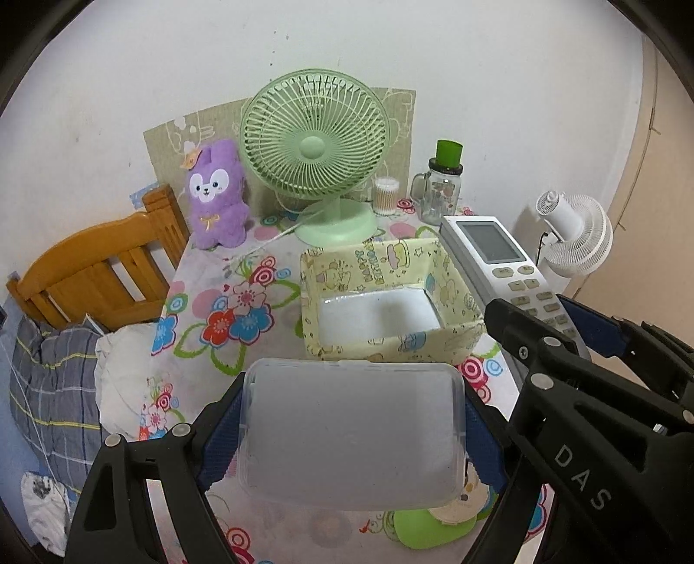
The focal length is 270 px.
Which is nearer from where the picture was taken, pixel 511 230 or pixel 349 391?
pixel 349 391

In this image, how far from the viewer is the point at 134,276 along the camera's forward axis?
0.567 metres

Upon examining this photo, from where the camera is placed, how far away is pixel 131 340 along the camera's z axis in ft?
1.378

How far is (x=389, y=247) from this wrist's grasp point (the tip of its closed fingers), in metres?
0.252

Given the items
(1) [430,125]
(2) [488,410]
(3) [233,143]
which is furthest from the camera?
(1) [430,125]

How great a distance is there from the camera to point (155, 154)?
15.48 inches

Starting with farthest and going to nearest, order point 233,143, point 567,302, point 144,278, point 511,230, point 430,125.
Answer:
point 511,230 → point 144,278 → point 430,125 → point 233,143 → point 567,302

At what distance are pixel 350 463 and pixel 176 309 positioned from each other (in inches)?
17.58

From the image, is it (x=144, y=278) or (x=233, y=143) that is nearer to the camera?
(x=233, y=143)

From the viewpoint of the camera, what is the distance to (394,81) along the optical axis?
40.5 cm

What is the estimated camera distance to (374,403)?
0.089 metres

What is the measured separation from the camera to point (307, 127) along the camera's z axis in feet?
0.936

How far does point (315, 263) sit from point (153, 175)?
1.541 ft

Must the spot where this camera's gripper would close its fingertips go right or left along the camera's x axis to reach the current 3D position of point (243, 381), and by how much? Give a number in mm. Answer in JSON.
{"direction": "left", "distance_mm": 42}

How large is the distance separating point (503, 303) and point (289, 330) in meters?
0.314

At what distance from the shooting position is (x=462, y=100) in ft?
1.466

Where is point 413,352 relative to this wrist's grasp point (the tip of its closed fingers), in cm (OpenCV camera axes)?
(6.4, 1.4, 13.1)

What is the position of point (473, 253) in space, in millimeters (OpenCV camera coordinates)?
(68, -28, 134)

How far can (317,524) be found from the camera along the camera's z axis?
0.208m

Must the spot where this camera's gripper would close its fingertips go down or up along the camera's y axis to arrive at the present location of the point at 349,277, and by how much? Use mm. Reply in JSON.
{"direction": "up", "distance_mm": 72}

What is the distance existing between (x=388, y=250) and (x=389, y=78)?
39.8cm

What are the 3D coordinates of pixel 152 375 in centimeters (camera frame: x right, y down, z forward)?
(-30.2, 10.9, 31.5)

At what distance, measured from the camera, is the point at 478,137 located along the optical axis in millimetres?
526

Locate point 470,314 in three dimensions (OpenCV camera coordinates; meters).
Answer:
(0.140, 0.013, 0.289)

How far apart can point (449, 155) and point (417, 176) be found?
0.298 ft

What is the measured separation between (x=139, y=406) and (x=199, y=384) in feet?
0.583
